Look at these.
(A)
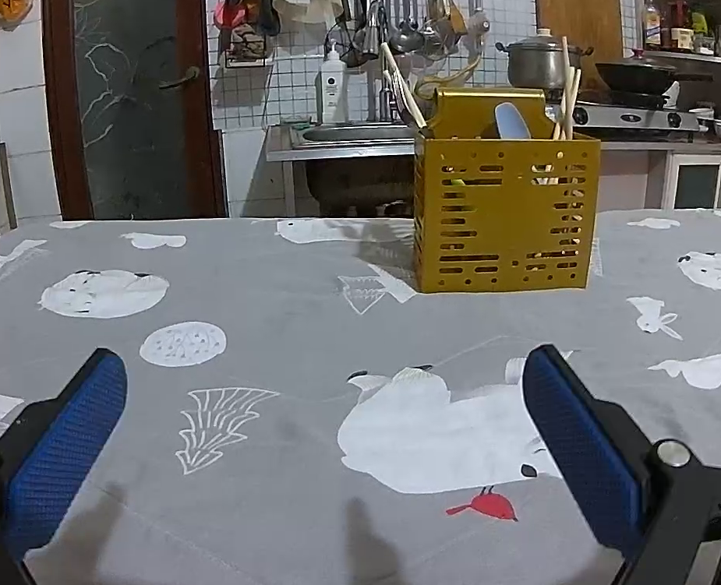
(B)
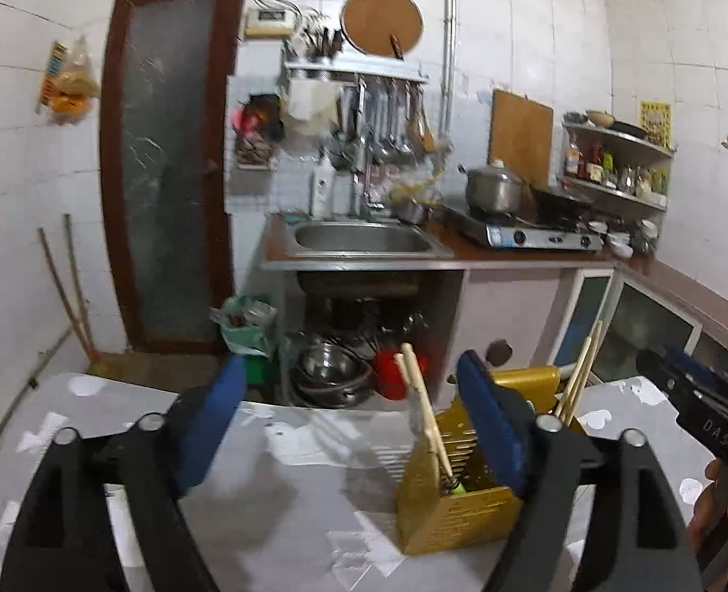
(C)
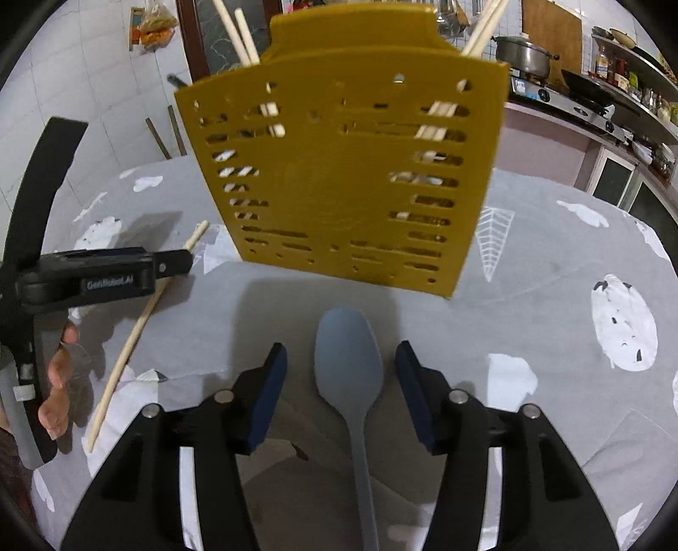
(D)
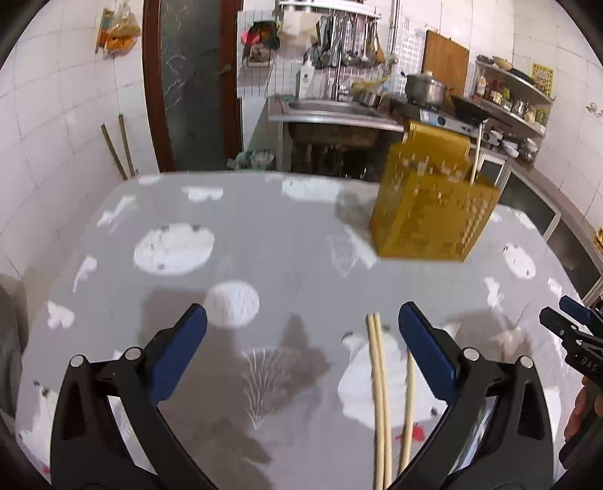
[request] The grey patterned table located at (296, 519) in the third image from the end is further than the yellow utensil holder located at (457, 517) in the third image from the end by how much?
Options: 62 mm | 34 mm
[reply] 62 mm
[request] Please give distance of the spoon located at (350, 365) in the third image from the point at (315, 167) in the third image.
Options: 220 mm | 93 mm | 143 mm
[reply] 93 mm
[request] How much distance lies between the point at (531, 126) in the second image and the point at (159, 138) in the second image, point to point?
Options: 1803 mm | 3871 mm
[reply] 1803 mm
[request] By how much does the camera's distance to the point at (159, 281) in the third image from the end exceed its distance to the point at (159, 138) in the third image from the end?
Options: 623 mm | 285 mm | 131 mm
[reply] 285 mm
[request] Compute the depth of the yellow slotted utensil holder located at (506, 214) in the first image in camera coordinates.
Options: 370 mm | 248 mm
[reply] 370 mm
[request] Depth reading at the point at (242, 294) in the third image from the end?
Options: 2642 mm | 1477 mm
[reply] 1477 mm
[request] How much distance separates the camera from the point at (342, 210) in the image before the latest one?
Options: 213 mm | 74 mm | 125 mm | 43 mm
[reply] 125 mm
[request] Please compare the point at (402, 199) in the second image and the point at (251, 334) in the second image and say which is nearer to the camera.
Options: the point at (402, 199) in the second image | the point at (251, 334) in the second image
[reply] the point at (251, 334) in the second image
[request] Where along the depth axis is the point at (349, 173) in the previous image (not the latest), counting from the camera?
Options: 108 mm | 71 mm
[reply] 108 mm
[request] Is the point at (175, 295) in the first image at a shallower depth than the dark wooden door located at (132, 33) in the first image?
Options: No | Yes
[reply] Yes
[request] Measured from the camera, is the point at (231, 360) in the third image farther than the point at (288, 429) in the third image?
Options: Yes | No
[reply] Yes
